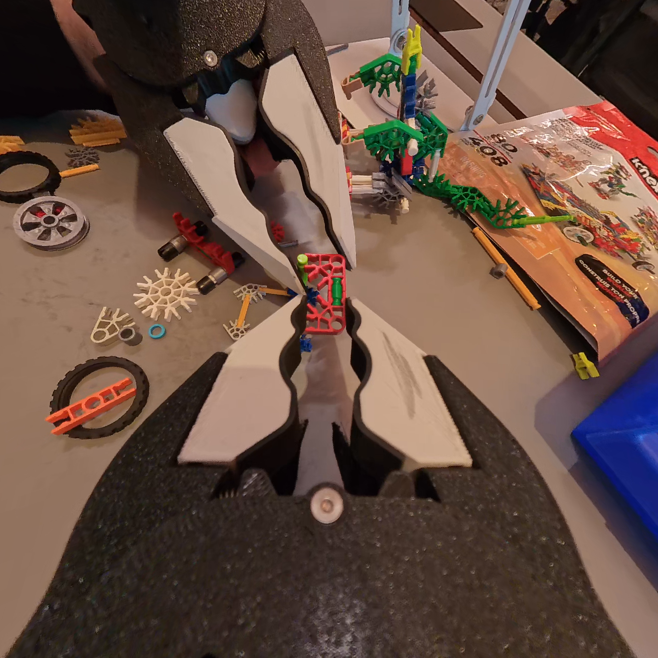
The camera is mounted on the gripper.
Checking: how far is the spoked grey wheel @ x=49, y=222 from my camera right now? In mm, please.
=> 188
distance from camera to point x=429, y=376? In mm, please.
=> 86
Give an estimate of the distance between the spoked grey wheel @ x=49, y=222 and point x=167, y=518. In mm, please.
=> 236
How much further from the camera does point x=112, y=140 appear to be than point x=341, y=387? In mm, please.
=> 45
distance point x=112, y=140 and point x=429, y=376
In mm, please.
=> 302
Depth comparison between point x=482, y=430 and point x=428, y=597: which is farther?
=> point x=482, y=430
